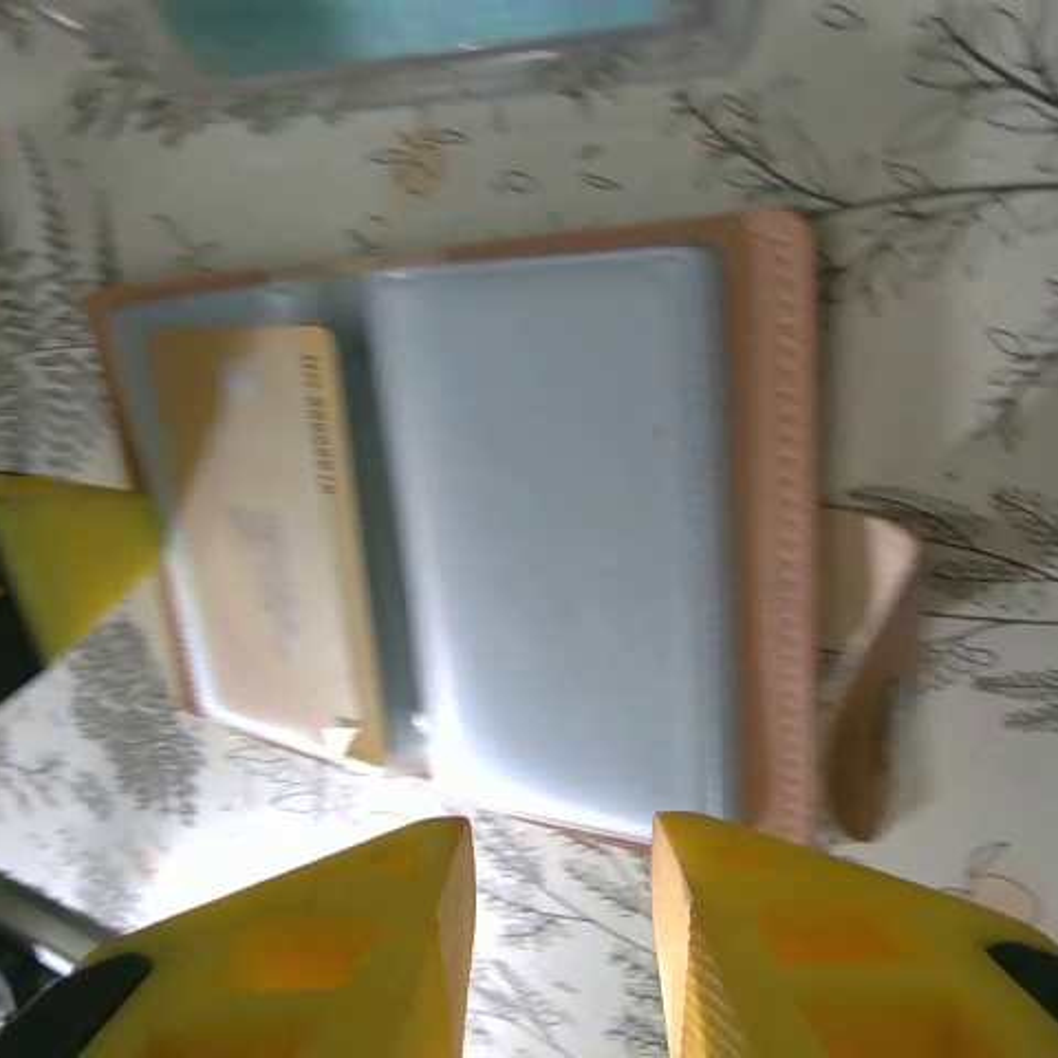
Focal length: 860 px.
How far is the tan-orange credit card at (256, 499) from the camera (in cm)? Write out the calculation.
Actual span ≈ 8.8 cm
Opposite edges: (234, 327), (288, 744)
Apparent span = √((288 - 234)² + (744 - 327)²) = 420 px
Distance = focal length × actual span / apparent span = 860 × 8.8 / 420 = 18.0 cm
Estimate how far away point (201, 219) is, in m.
0.171
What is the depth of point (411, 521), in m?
0.150
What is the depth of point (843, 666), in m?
0.128
